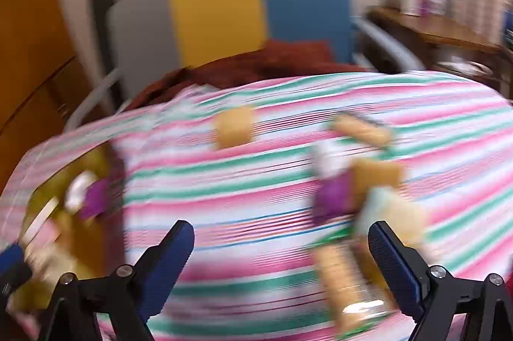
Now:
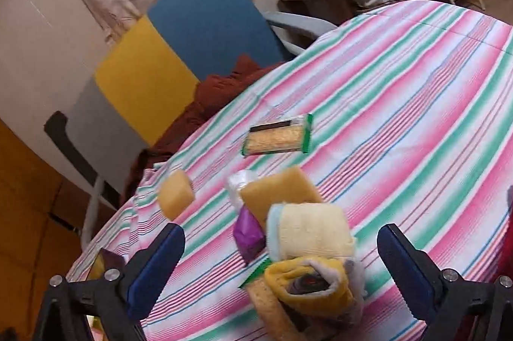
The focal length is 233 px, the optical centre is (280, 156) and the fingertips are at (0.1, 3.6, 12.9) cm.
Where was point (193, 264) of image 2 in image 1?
[239, 203]
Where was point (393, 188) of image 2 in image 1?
[449, 216]
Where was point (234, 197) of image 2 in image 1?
[320, 160]
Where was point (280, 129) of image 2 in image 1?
[367, 125]
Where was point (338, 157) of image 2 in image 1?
[414, 173]
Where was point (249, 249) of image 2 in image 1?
[329, 214]
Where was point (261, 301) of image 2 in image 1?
[331, 267]
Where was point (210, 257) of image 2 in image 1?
[266, 205]
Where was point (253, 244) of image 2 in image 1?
[336, 211]
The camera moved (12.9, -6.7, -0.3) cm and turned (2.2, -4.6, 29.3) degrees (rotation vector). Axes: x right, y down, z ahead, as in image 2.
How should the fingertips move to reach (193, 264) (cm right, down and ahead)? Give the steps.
In image 1: (239, 203)
Lens distortion: too large to triangulate
Depth by eye ≈ 28.5 cm
Right of the camera ≈ -12.2 cm
Down from the camera ≈ 15.1 cm
From the fingertips = (right, down, depth) − fingertips = (-12.2, 15.1, 28.5) − (0.1, 3.6, 12.9) = (-12.3, 11.5, 15.6) cm
Between the fingers? no
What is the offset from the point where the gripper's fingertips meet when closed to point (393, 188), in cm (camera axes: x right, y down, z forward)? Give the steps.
In image 1: (449, 216)
Lens distortion: too large to triangulate
Depth by eye ≈ 21.2 cm
Right of the camera ≈ 11.4 cm
Down from the camera ≈ 3.2 cm
From the fingertips = (right, down, depth) − fingertips = (11.4, 3.2, 21.2) − (0.1, 3.6, 12.9) = (11.3, -0.4, 8.3) cm
Between the fingers? no
